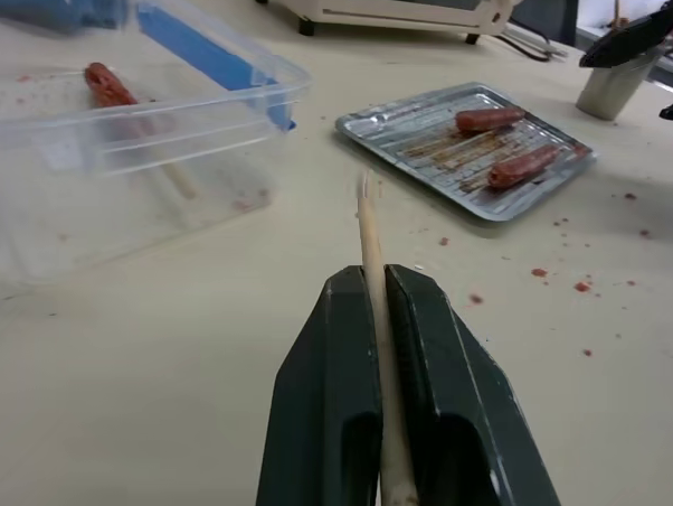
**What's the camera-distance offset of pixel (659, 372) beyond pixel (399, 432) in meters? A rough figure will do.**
~0.13 metres

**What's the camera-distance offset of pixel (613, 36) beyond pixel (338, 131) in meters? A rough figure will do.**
~0.09 metres

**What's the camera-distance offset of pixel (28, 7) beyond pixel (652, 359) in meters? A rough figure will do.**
~0.14 metres

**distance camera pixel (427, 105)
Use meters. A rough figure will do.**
~0.39 metres

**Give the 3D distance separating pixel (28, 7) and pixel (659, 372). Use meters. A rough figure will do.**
~0.47 metres

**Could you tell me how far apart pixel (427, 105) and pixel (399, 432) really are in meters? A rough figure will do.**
~0.37 metres

